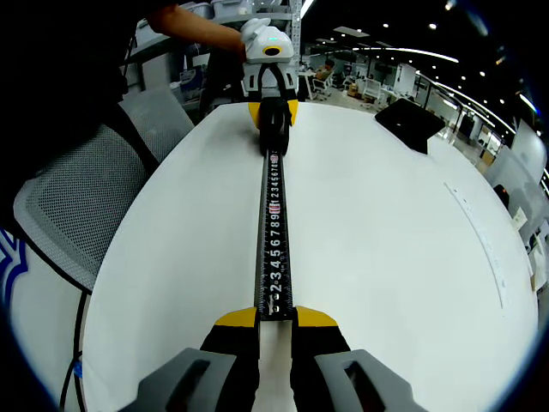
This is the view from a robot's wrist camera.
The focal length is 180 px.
**Question:** distance from camera to point <167, 216>? Say it as you would aloud.
**Answer:** Seven inches

**Question:** Distance of the case at <274, 120> from the lens? Say it as you would aloud.
**Answer:** Nine inches

**Question:** What's the 3D distance the blade at <274, 249> to the case at <274, 120>? Say it as you would aloud.
**Answer:** Seven inches

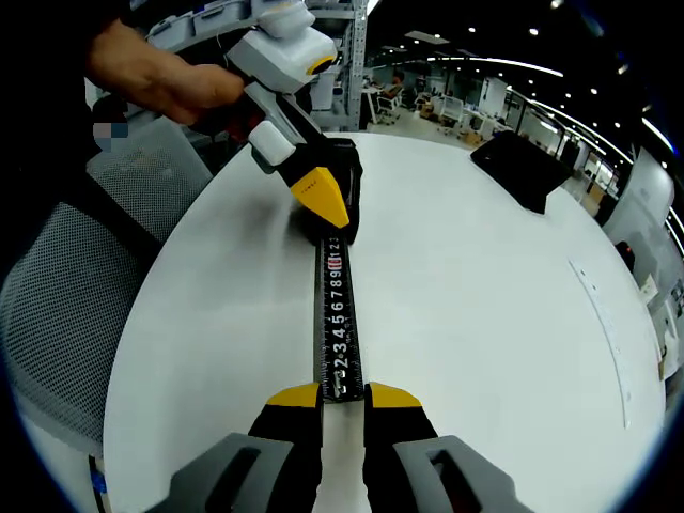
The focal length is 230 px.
**Question:** distance from camera to the tape measure at <339, 176>? Say it as you would aloud.
**Answer:** Seven inches

**Question:** Distance of the blade at <337, 320> from the lens? Say it as you would aloud.
**Answer:** Six inches

**Question:** What's the 3D distance point <408, 250> to the tape measure at <339, 176>? Say it as you would aloud.
**Answer:** Four inches

